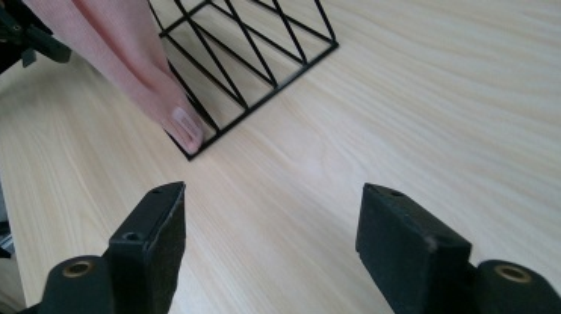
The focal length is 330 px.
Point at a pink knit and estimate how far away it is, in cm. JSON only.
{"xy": [105, 29], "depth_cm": 19.4}
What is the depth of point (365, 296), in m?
0.179
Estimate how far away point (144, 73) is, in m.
0.216
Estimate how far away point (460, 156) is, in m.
0.199
